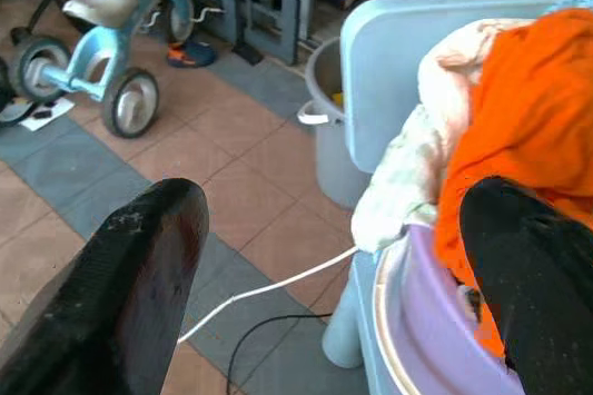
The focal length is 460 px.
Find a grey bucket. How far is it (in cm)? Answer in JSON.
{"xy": [343, 181], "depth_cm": 96.5}
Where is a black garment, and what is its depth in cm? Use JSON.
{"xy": [577, 321], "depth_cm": 6.4}
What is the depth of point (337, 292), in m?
0.907
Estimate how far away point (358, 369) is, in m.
0.821
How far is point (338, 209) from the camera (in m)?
1.024
